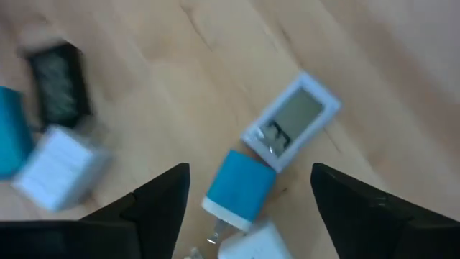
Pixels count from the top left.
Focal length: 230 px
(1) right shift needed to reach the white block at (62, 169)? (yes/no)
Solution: no
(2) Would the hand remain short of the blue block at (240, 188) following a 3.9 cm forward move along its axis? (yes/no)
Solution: no
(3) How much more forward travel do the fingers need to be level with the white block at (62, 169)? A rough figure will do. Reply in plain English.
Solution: 4 cm or so.
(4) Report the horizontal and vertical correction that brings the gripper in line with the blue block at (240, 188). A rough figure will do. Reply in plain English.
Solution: Correction is 1 cm left and 2 cm down.
